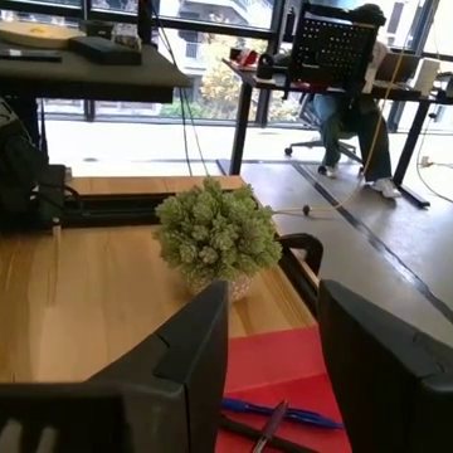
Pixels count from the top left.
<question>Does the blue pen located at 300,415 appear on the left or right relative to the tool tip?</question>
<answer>Right.</answer>
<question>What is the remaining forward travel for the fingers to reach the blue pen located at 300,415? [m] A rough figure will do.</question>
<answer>0.20 m.</answer>
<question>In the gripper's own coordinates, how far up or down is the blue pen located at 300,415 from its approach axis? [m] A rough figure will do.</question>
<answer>0.25 m down.</answer>
